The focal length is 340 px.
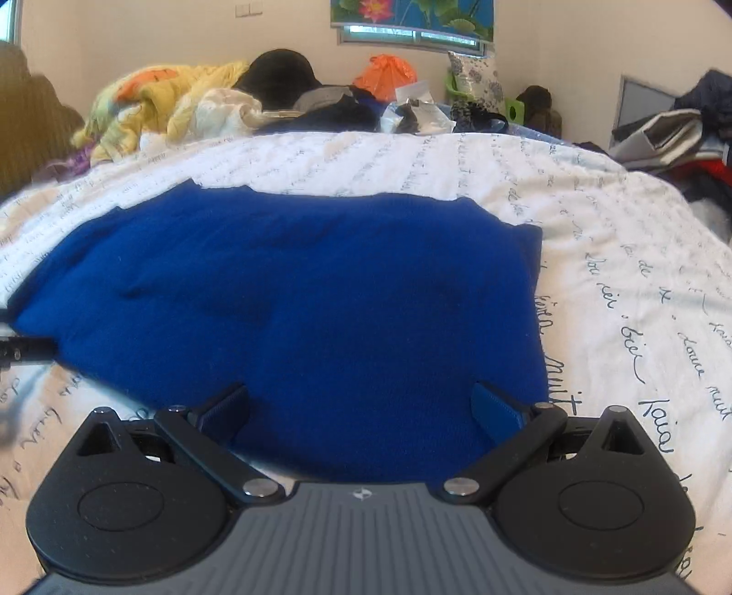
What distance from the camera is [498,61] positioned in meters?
1.98

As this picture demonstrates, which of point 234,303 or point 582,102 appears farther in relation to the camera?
point 582,102

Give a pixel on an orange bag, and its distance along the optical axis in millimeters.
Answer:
(387, 73), 1299 millimeters

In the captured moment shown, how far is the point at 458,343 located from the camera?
15.5cm

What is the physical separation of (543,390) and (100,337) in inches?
10.04

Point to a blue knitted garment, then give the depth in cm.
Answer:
(311,298), 18.9 cm

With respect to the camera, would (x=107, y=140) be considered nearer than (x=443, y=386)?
No

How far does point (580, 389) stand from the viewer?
14.9 centimetres

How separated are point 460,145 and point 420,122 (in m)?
0.24

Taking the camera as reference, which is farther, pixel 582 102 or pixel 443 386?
pixel 582 102

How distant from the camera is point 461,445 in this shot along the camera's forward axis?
11.8 centimetres

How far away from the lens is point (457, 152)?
54.1 cm

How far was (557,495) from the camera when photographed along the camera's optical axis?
0.05m

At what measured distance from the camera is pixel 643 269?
24.2 centimetres

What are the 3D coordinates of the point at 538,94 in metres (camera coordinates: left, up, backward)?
(-1.370, 1.699, -2.064)

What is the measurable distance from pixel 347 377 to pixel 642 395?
0.530 feet

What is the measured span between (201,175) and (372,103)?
871mm

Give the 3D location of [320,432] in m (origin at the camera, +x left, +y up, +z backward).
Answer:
(0.017, -0.047, -0.126)

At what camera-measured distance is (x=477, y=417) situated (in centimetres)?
12.1
